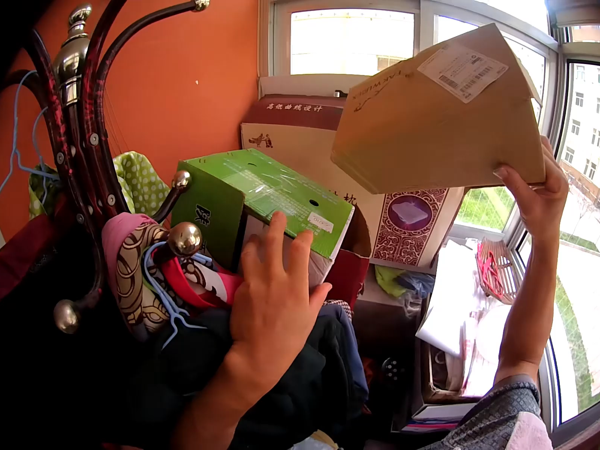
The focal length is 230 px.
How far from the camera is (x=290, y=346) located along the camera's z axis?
8.35 inches

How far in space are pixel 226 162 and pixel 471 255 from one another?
32.17 inches

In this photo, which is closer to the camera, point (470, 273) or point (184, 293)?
point (184, 293)

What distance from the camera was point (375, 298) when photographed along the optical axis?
2.855 ft

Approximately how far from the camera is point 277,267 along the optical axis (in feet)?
0.778

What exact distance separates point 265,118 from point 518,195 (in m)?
0.629

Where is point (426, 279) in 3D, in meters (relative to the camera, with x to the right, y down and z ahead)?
(0.509, 0.224, 0.817)

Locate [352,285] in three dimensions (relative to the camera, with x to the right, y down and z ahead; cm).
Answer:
(12.3, 14.5, 52.9)

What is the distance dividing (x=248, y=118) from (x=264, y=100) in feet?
0.289

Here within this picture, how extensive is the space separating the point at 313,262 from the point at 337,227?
0.259 ft

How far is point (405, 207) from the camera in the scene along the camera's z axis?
23.88 inches

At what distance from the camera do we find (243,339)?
20.8 centimetres

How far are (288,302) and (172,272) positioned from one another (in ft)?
0.399

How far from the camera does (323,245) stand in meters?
0.293

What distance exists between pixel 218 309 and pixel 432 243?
65.9cm

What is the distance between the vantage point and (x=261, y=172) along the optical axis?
0.373 metres

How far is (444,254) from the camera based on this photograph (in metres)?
0.668

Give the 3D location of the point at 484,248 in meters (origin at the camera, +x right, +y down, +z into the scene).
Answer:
(0.627, 0.083, 0.599)

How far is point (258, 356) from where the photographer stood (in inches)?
7.73
